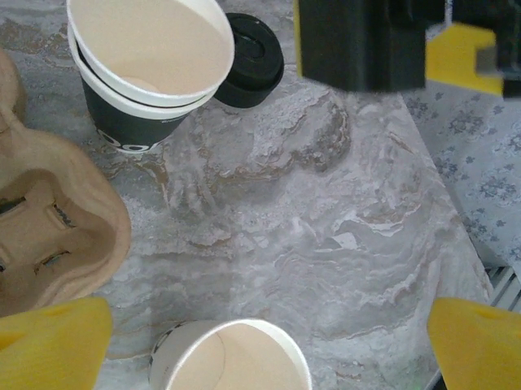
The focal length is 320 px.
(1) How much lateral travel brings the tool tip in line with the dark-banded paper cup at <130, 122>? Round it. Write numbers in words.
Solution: nine centimetres to the left
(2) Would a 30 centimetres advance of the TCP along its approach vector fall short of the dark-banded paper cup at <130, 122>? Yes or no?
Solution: no
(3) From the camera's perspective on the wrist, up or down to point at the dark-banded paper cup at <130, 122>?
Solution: up
